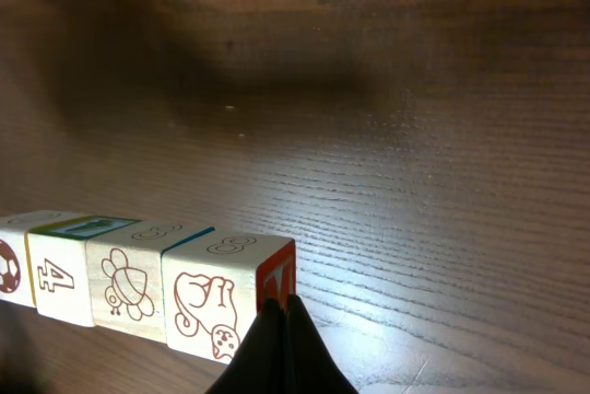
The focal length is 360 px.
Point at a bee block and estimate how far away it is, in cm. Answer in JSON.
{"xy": [125, 252], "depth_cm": 10.6}
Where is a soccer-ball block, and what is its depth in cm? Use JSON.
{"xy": [0, 262], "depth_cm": 12.7}
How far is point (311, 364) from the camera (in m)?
0.060
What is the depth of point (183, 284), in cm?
10.0
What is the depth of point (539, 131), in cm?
15.5
